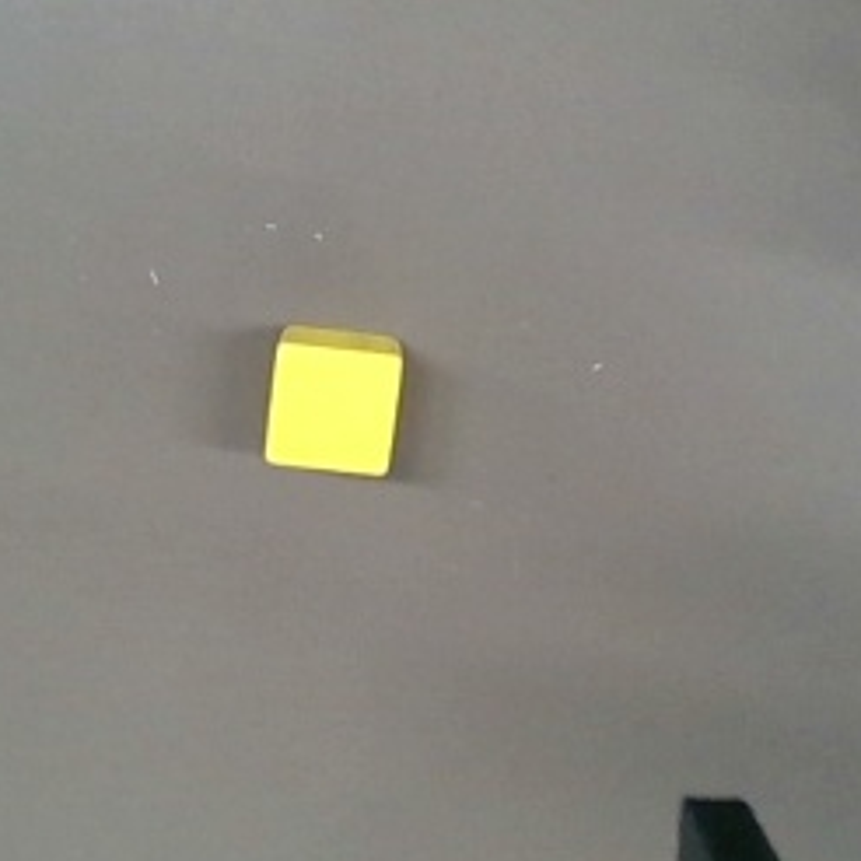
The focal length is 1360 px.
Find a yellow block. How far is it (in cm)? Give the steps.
Position in the image: (330, 421)
Endpoints: (326, 471), (343, 329)
Span in pixels = √((343 - 326)² + (471 - 329)²) = 143 px
Real span ≈ 5.8 cm
Distance = focal length · real span / span in pixels = 1360 · 5.8 / 143 = 55.2 cm
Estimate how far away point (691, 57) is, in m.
0.56
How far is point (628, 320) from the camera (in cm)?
57.8
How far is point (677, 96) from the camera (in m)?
0.56
